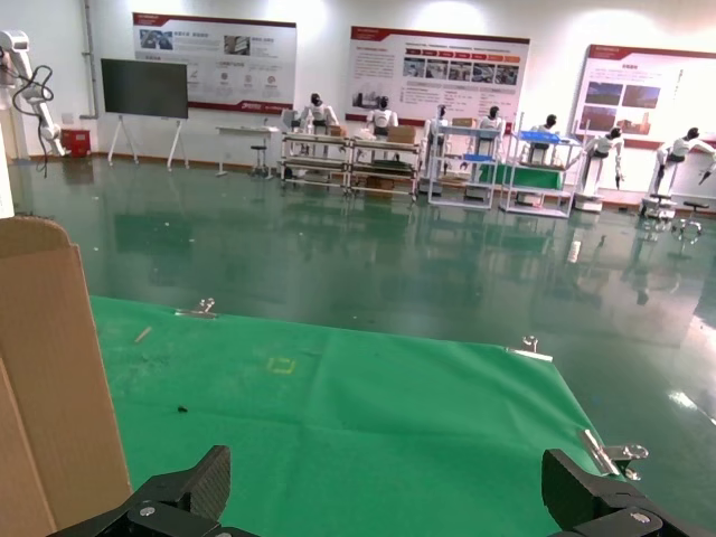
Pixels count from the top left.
distance from camera to the spot at [321, 364]?
=> 0.68 m
How far away does the spot at [461, 480] sit from the point where this was shot?
=> 0.47 m
How far is the spot at [321, 364] to the spot at [693, 253]?
=> 4.19 m
Could you estimate how far the spot at [471, 92] is from the camera?
=> 4.67 m
Which of the spot at [86, 22] or the spot at [262, 326] is the shorter distance from the camera?
=> the spot at [262, 326]
